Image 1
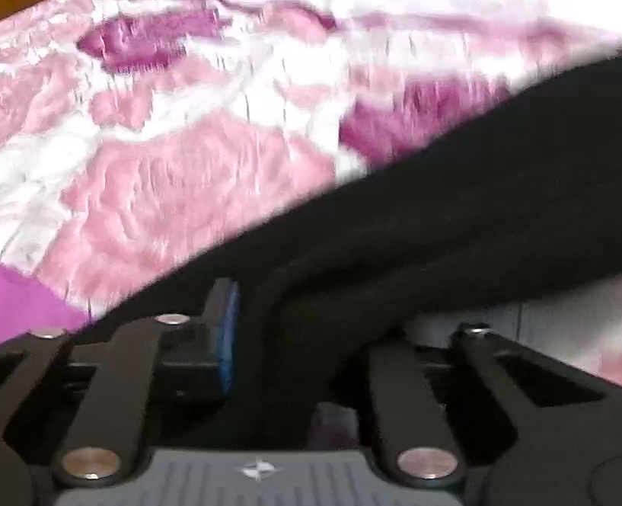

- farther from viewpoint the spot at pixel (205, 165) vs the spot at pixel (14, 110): spot at pixel (14, 110)
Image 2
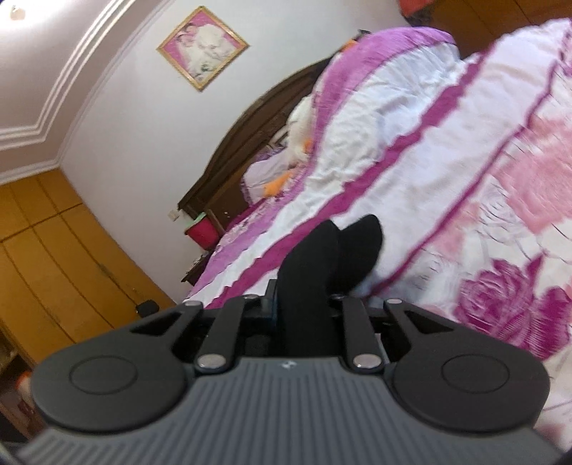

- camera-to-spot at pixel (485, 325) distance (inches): 4.8
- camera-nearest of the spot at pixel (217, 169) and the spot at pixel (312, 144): spot at pixel (312, 144)
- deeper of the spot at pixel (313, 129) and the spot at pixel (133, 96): spot at pixel (133, 96)
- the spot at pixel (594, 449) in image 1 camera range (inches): 2.5
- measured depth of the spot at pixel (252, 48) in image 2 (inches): 72.3
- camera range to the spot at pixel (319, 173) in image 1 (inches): 9.0
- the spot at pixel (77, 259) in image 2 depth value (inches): 73.4
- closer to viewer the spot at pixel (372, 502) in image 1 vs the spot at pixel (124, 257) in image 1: spot at pixel (372, 502) in image 1
